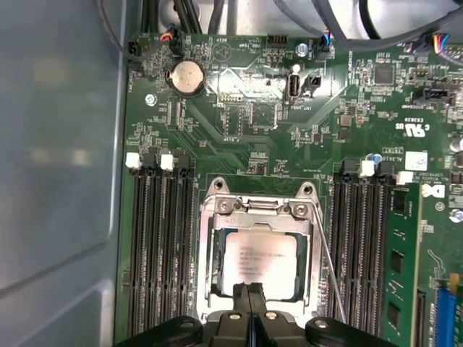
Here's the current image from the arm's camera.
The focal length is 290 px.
Set the gripper width for the coin cell battery: how wide is it?
Answer: 0.023 meters
Along the viewing direction, how far away is the green motherboard?
Answer: 0.182 meters
Can you tell me whether the green memory module or the coin cell battery is closer to the camera?
Answer: the green memory module
If I'm looking through this camera, how far away is the cpu?
Answer: 0.172 meters
